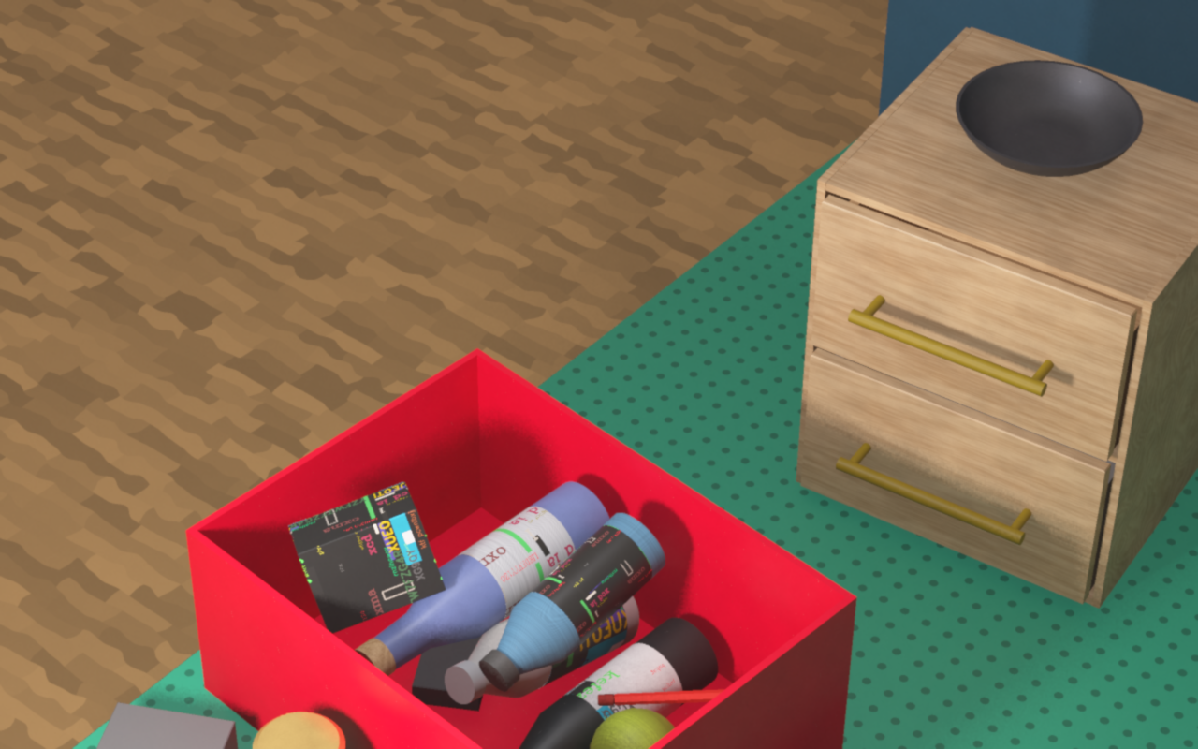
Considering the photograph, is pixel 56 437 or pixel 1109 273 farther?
pixel 56 437

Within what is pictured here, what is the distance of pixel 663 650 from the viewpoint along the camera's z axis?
2.15 metres

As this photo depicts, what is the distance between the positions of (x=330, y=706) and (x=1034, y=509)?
23.20 inches

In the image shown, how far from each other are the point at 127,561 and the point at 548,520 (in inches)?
45.30

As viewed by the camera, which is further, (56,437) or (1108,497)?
(56,437)

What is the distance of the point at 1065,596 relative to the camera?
2.27 m

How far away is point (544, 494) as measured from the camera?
227.6 centimetres

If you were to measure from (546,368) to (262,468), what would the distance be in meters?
0.38

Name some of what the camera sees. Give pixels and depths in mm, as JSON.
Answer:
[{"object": "bowl", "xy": [1048, 117], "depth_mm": 2245}, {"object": "bottle", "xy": [491, 577], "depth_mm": 2108}]

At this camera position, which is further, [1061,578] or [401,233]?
[401,233]

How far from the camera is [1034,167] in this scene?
2.15m

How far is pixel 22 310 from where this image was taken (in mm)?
3525

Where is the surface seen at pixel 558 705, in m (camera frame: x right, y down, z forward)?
(-0.031, 0.249, 2.110)

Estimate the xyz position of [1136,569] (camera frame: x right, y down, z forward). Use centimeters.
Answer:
(44.3, 16.1, 231.1)

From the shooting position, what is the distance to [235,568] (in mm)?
2061

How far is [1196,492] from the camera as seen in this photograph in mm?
2383

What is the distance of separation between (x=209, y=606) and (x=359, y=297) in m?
1.45

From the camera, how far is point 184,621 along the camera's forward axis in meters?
3.11
